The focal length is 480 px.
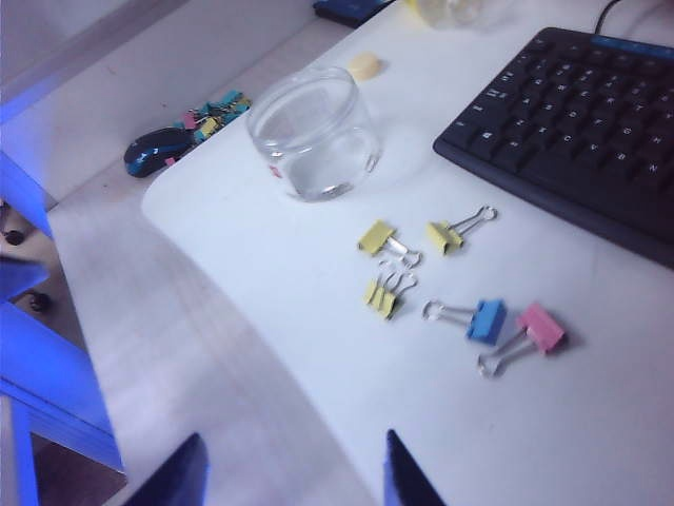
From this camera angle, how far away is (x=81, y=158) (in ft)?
2.281

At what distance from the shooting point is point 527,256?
0.305 metres

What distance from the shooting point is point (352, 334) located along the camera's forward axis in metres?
0.315

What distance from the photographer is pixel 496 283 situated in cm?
30.1

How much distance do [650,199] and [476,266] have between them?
10.4 cm

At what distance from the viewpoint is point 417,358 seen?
11.31 inches

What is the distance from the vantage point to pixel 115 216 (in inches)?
24.76

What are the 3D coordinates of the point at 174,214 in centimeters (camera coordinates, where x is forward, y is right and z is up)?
(48.0, -16.9, 3.7)

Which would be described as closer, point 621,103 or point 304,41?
point 621,103

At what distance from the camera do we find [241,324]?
17.12 inches

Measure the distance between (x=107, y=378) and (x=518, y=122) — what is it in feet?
1.383

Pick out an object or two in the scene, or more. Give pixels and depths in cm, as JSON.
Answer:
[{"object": "yellow clips", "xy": [384, 296], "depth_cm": 32.1}, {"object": "keyboard", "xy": [591, 116], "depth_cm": 32.3}]

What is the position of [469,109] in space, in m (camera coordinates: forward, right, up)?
(0.382, 0.100, 0.113)

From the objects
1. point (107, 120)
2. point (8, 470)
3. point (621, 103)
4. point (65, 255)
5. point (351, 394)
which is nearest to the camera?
point (351, 394)

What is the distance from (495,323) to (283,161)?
0.208 metres

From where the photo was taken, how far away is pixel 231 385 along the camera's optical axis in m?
0.396

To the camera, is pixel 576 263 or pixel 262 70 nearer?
pixel 576 263

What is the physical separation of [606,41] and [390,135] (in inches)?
7.04
